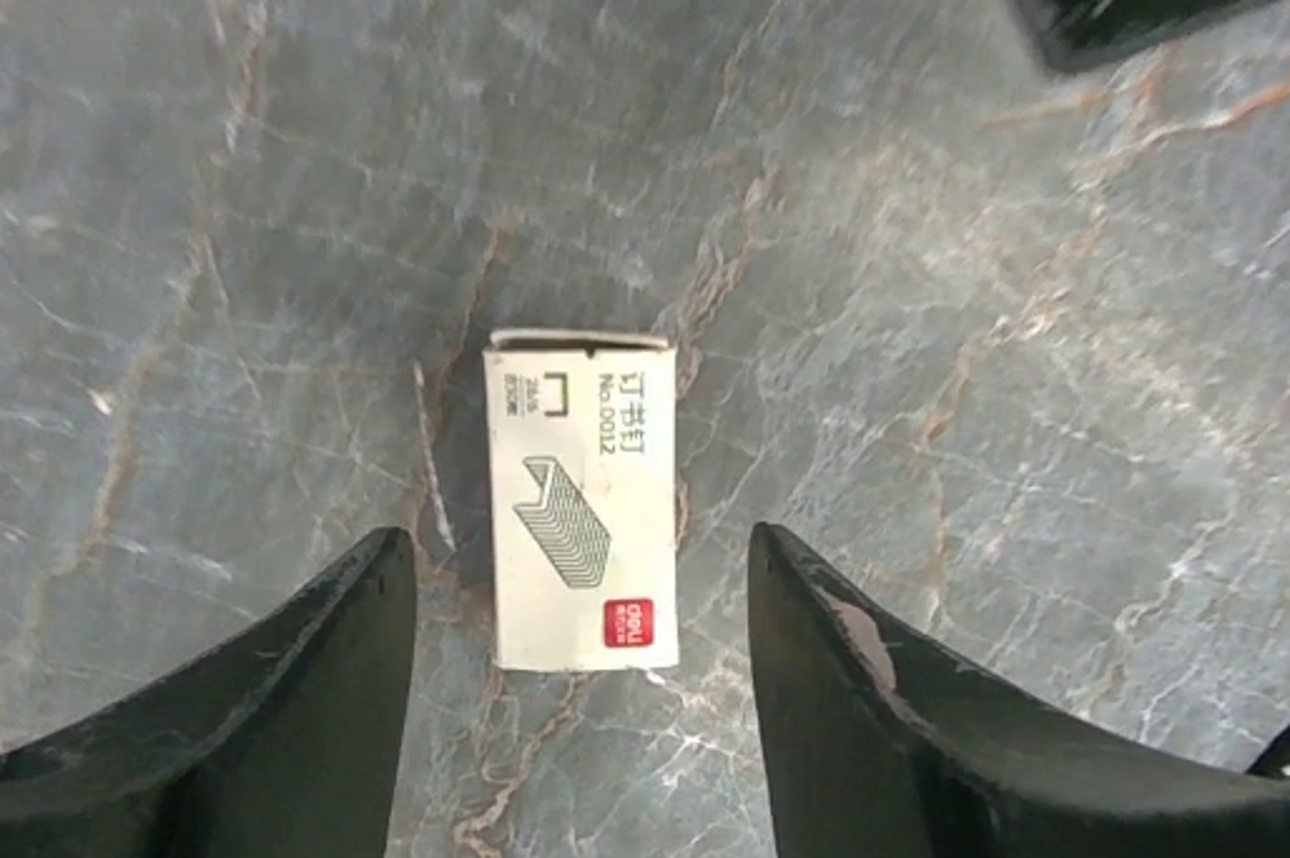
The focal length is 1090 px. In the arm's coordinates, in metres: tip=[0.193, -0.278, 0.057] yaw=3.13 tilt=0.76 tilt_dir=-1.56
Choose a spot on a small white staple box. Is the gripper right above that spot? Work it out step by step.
Small white staple box: pixel (578, 382)
Where the gripper would land: (582, 509)
Error right in the image: about 0.000 m
Error up in the image: about 0.021 m
Image right, in the arm's axes = (cos(yaw), sin(yaw)) = (cos(3.13), sin(3.13)) = (-1.000, 0.012)
Image up, in the arm's axes = (-sin(yaw), cos(yaw)) = (-0.012, -1.000)
Move = error right * image right + error up * image up = 0.000 * (-1.000, 0.012) + 0.021 * (-0.012, -1.000) = (0.000, -0.021) m
New position = tip + move = (0.193, -0.278) + (0.000, -0.021) = (0.193, -0.299) m
Length of the move = sqrt(0.000^2 + (-0.021)^2) = 0.021 m
Lined up (within 0.02 m)? 0.021 >= 0.02, so no
